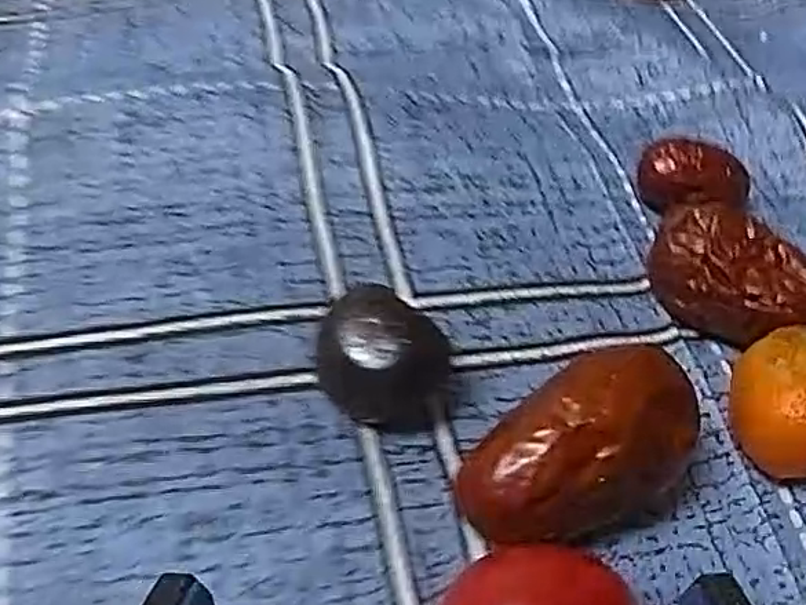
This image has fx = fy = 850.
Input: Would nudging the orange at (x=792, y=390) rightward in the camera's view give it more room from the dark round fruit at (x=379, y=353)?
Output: Yes.
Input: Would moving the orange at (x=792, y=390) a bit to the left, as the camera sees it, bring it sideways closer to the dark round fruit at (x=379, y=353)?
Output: Yes.
